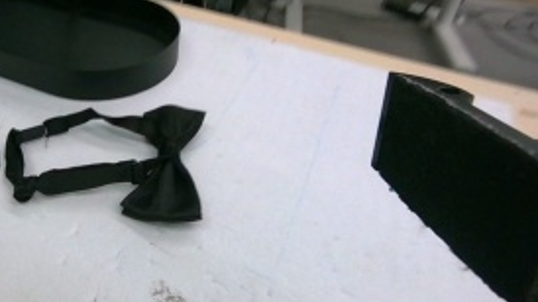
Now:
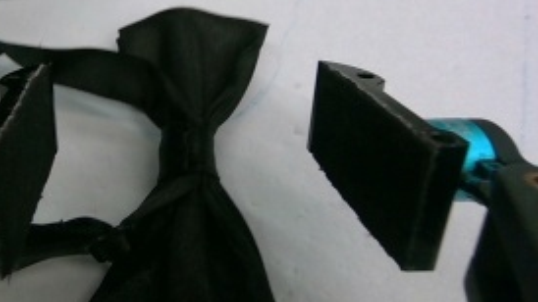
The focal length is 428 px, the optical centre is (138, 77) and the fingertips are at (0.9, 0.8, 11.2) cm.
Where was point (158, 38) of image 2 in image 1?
[159, 114]
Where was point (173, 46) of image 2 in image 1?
[165, 116]
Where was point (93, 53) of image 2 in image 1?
[132, 117]
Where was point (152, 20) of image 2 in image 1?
[157, 106]
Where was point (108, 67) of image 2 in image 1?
[138, 122]
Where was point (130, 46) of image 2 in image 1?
[147, 116]
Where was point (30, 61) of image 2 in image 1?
[106, 119]
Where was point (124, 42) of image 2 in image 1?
[145, 115]
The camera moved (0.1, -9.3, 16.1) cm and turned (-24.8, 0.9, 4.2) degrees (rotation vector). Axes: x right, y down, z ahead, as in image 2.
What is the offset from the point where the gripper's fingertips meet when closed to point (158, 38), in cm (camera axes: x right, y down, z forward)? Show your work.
Same point in image 1: (159, 114)
Lens distortion: small
With the camera's turn undone = (159, 114) rotated by (24.8, -0.9, -4.2) degrees = (149, -79)
Parallax in y = -79 - 38 = -117 px
Pixels from centre = -79 - 77 = -156 px
Depth = (focal length * move down - pixels from centre * move ahead) / parallax = (428 * (-9.3) - (-156) * 16.1) / (-117) = (-3980.4 - (-2511.6)) / (-117) = -1468.8 / (-117) = 12.6 cm
Right of the camera = (x - centre x) * depth / focal length = (158 - 138) * 12.6 / 428 = 0.6 cm
Down from the camera = (y - centre y) * depth / focal length = (38 - 77) * 12.6 / 428 = -1.1 cm
From the fingertips = (right, down, depth) - fingertips = (0.6, -1.1, 12.6) - (0.9, 0.8, 11.2) = (-0.3, -1.9, 1.4) cm
Between the fingers? no
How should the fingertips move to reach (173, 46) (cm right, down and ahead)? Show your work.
Same point in image 1: (165, 116)
Lens distortion: small
With the camera's turn undone = (165, 116) rotated by (24.8, -0.9, -4.2) degrees = (155, -77)
Parallax in y = -77 - 46 = -123 px
Pixels from centre = -77 - 77 = -154 px
Depth = (focal length * move down - pixels from centre * move ahead) / parallax = (428 * (-9.3) - (-154) * 16.1) / (-123) = (-3980.4 - (-2479.4)) / (-123) = -1501 / (-123) = 12.2 cm
Right of the camera = (x - centre x) * depth / focal length = (173 - 138) * 12.2 / 428 = 1.0 cm
Down from the camera = (y - centre y) * depth / focal length = (46 - 77) * 12.2 / 428 = -0.9 cm
From the fingertips = (right, down, depth) - fingertips = (1.0, -0.9, 12.2) - (0.9, 0.8, 11.2) = (0.1, -1.7, 1.0) cm
Between the fingers? maybe
